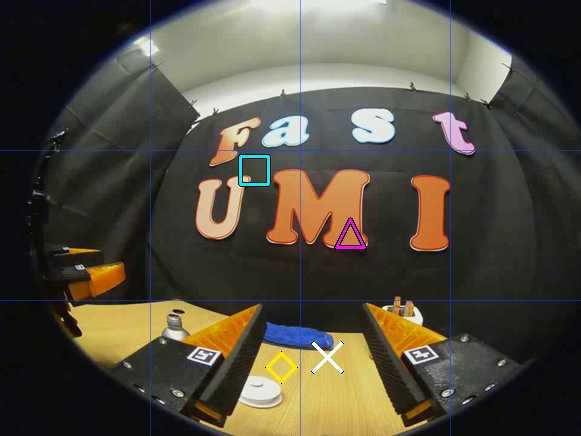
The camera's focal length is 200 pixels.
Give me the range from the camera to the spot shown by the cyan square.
85.5 centimeters

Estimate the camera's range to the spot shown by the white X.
42.0 centimeters

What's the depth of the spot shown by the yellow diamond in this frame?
36.0 centimeters

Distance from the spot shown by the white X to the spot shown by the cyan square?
87.4 centimeters

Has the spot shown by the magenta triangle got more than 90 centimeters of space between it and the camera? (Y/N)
N

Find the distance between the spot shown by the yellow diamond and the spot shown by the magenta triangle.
53.1 centimeters

